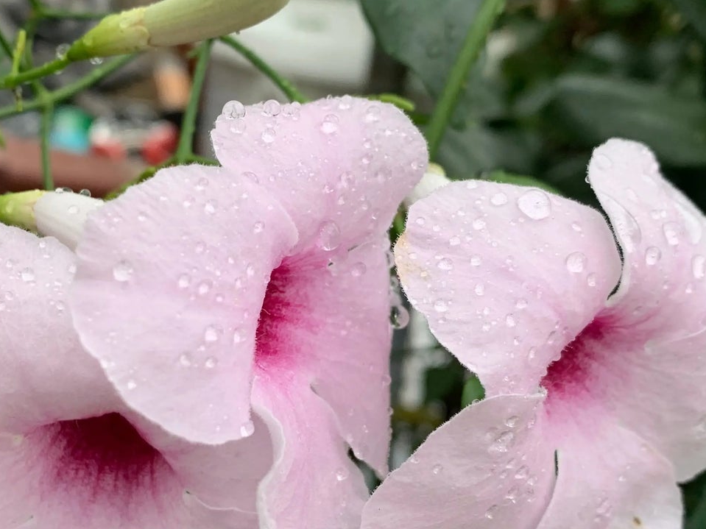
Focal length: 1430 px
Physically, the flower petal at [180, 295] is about 0.029 m in length.
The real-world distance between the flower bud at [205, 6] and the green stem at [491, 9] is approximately 0.062 m.
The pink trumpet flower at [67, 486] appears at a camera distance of 0.188 m.
